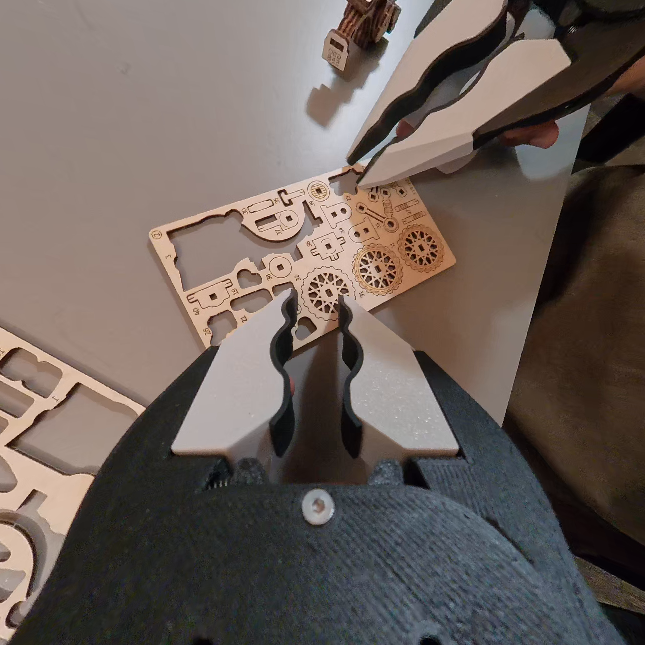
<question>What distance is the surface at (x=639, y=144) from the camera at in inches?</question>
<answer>The depth is 39.6 inches.</answer>
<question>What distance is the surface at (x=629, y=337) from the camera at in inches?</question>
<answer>The depth is 6.7 inches.</answer>
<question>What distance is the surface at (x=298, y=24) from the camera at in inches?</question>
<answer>The depth is 7.5 inches.</answer>
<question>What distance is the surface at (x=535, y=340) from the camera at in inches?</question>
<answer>The depth is 7.9 inches.</answer>
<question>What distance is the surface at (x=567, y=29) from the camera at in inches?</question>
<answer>The depth is 4.5 inches.</answer>
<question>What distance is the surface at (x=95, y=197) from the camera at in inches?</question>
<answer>The depth is 5.5 inches.</answer>
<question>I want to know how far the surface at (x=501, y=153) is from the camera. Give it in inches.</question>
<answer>Estimated at 8.6 inches.</answer>
